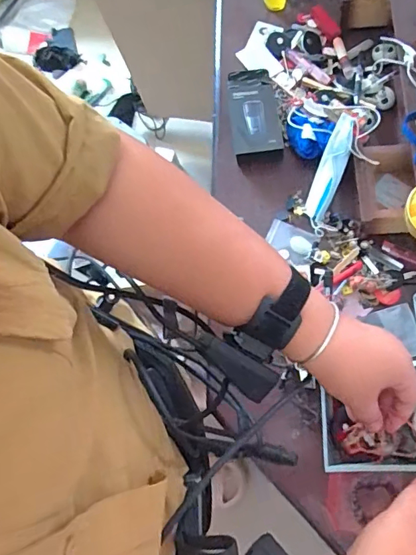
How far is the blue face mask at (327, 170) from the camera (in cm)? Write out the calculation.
Edge pixels: (350, 116), (311, 223)
Real span ≈ 17.8 cm
Span in the image = √((350 − 311)² + (223 − 116)²) = 114 px
Focal length ≈ 470 px
Depth = focal length × real span / span in the image = 470 × 17.8 / 114 = 73.4 cm
